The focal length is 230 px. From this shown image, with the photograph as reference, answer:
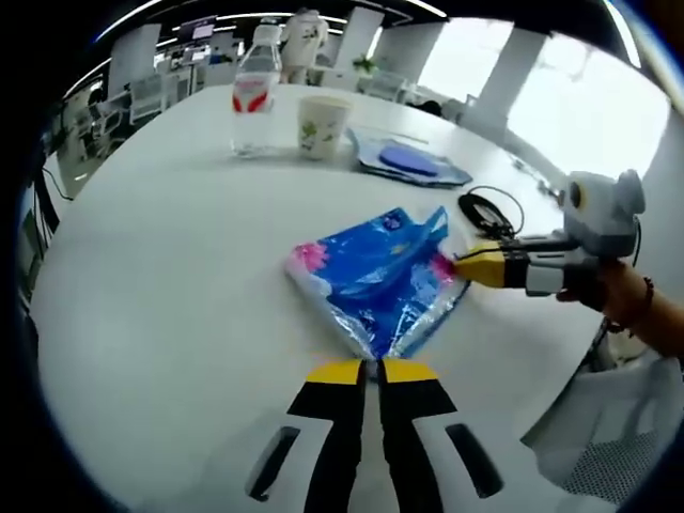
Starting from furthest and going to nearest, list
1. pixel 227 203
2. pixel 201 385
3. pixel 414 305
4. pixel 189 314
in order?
pixel 227 203
pixel 414 305
pixel 189 314
pixel 201 385

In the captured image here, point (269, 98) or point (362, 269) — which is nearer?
point (362, 269)

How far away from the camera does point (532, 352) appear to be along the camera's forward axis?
0.569ft

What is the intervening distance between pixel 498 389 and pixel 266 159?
0.351m

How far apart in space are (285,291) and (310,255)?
0.107 feet

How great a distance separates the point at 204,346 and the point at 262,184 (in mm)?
175

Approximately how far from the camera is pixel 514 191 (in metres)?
0.519

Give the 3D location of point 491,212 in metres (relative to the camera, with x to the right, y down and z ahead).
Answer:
(0.215, -0.087, 0.337)

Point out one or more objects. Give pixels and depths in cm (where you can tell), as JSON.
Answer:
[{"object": "white round table", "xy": [160, 279]}, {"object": "blue plastic tissue pack", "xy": [369, 267], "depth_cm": 16.7}, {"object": "cable", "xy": [486, 211]}, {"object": "water bottle", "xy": [254, 96]}]

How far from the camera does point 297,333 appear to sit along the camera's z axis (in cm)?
13.3

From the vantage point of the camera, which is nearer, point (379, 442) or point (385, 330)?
point (379, 442)

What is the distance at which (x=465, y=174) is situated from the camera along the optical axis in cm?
35.7

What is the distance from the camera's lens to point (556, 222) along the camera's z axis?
1.756 feet

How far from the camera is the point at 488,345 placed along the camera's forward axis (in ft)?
0.543

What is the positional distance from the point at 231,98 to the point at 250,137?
450mm

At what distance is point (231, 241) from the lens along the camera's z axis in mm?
160

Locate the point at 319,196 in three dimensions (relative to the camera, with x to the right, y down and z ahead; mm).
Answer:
(-48, -71, 227)

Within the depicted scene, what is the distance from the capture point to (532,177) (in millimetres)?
923
